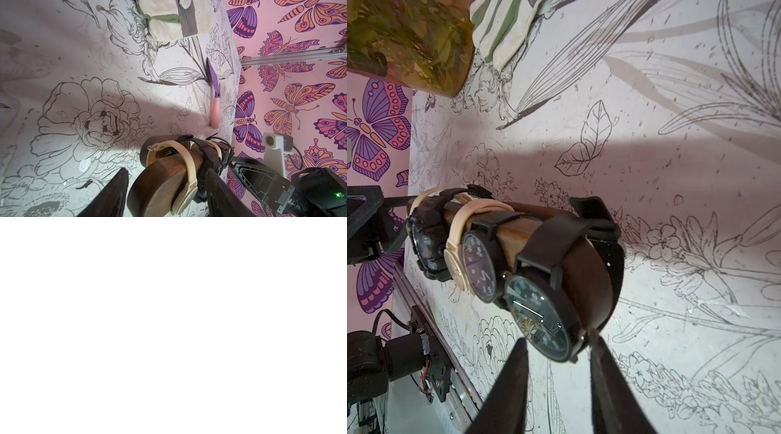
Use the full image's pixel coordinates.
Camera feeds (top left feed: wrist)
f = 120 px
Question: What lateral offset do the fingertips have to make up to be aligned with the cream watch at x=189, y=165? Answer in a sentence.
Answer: Relative to the jaws, the side-to-side position of the cream watch at x=189, y=165 is 1.9 cm right.

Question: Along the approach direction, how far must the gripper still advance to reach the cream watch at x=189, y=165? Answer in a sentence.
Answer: The along-axis distance from the fingertips to the cream watch at x=189, y=165 works out to 0.9 cm.

